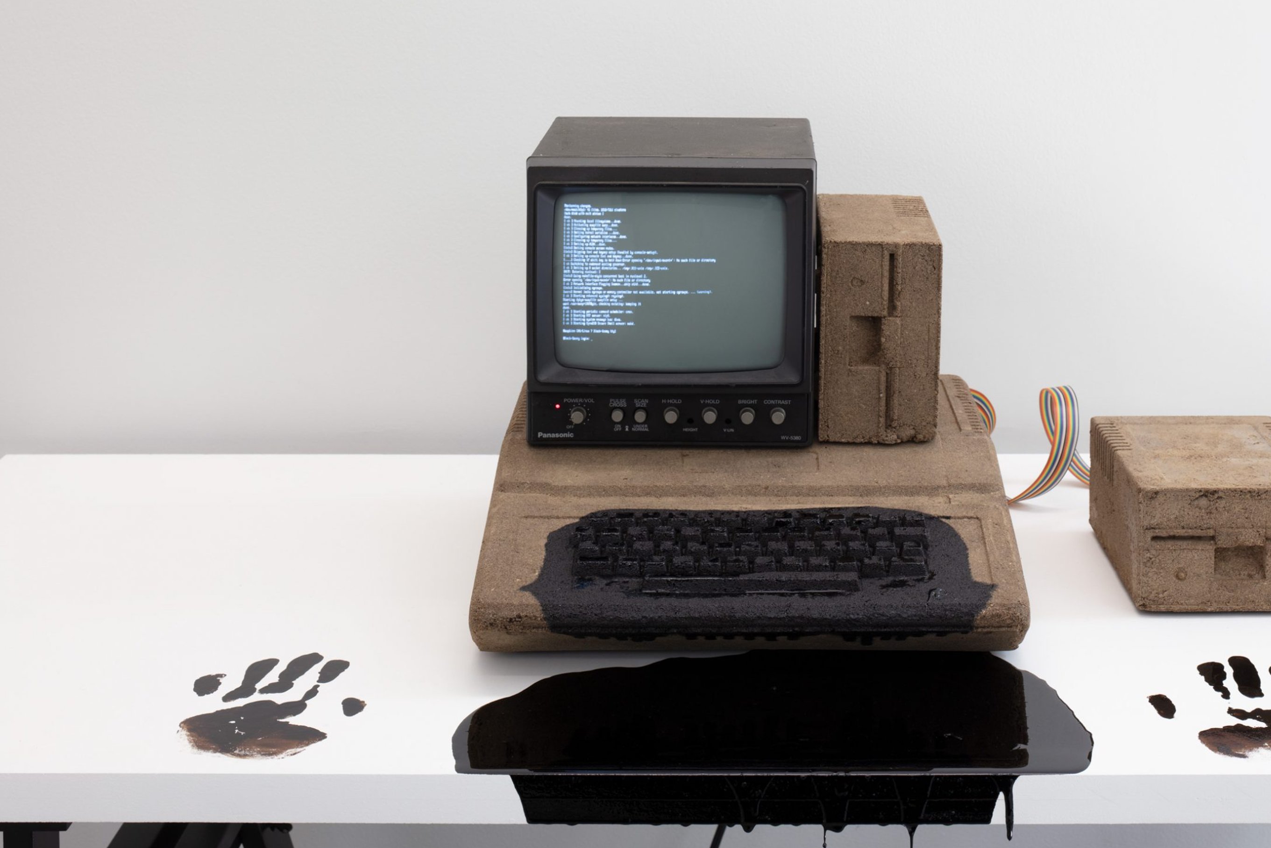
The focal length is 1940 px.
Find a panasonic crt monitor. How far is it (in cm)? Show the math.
Pixel: (673, 282)
Edge pixels: (670, 444), (676, 118)
Size in pixels = √((676 − 670)² + (444 − 118)²) = 326 px
Actual size ≈ 24.9 cm
Depth = focal length × actual size / size in pixels = 1940 × 24.9 / 326 = 148.2 cm
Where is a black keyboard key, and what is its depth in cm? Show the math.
Pixel: (756, 585)
Edge pixels: (643, 587), (858, 581)
Size in pixels = √((858 − 643)² + (587 − 581)²) = 215 px
Actual size ≈ 14.9 cm
Depth = focal length × actual size / size in pixels = 1940 × 14.9 / 215 = 134.4 cm
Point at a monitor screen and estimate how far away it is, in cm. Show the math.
Pixel: (669, 279)
Edge pixels: (555, 279), (785, 282)
Size in pixels = √((785 − 555)² + (282 − 279)²) = 230 px
Actual size ≈ 17.5 cm
Depth = focal length × actual size / size in pixels = 1940 × 17.5 / 230 = 147.6 cm
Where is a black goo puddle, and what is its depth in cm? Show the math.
Pixel: (779, 740)
Edge pixels: (456, 749), (1089, 736)
Size in pixels = √((1089 − 456)² + (749 − 736)²) = 633 px
Actual size ≈ 41.6 cm
Depth = focal length × actual size / size in pixels = 1940 × 41.6 / 633 = 127.5 cm
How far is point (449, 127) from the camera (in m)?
1.779
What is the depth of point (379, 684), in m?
1.340
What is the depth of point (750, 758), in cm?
126.3
